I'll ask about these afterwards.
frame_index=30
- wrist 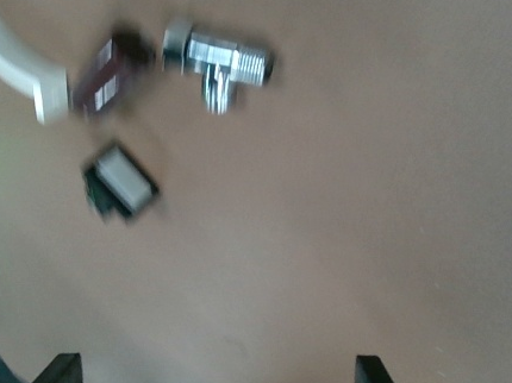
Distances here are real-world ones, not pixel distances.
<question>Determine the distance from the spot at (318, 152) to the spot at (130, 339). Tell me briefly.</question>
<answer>Estimated: 0.331 meters.</answer>
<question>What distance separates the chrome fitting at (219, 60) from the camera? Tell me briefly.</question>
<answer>Approximately 0.240 meters.</answer>
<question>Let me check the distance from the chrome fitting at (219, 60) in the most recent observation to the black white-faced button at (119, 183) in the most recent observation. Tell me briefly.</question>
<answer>I'd say 0.127 meters.</answer>
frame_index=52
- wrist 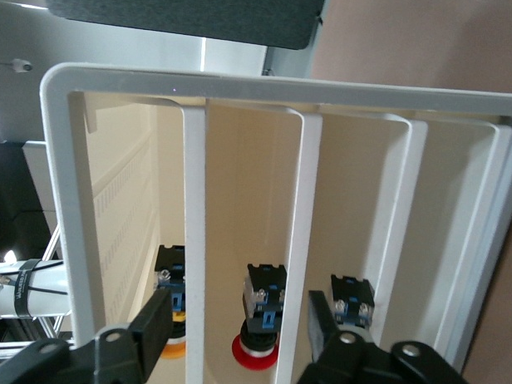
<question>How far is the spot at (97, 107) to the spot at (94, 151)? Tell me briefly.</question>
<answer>That's roughly 0.025 meters.</answer>
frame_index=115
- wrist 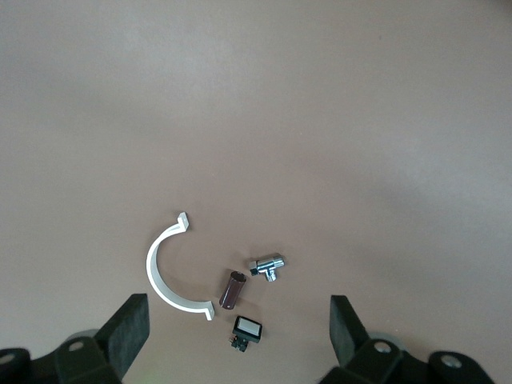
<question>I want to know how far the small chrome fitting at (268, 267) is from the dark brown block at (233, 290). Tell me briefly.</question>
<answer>Looks like 0.074 meters.</answer>
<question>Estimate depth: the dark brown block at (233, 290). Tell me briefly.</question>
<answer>It's 0.530 meters away.</answer>
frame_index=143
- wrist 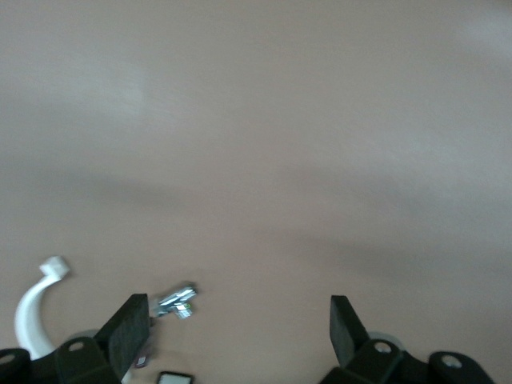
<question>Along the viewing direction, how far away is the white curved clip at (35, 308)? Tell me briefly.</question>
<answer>Depth: 0.419 meters.</answer>
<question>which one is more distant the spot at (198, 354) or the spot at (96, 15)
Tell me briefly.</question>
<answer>The spot at (198, 354) is further.</answer>
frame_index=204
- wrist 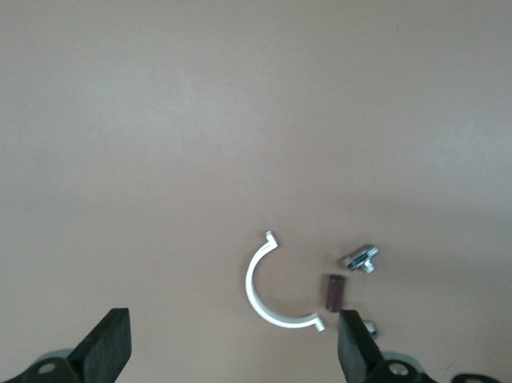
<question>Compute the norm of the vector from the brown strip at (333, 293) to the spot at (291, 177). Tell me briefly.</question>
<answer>Around 0.213 meters, point to point.</answer>
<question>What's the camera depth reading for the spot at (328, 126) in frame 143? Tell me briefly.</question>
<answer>0.384 meters.</answer>
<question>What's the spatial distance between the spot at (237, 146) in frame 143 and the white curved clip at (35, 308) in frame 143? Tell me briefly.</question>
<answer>About 0.352 meters.</answer>
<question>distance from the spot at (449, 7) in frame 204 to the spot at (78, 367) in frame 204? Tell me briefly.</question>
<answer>Around 0.684 meters.</answer>
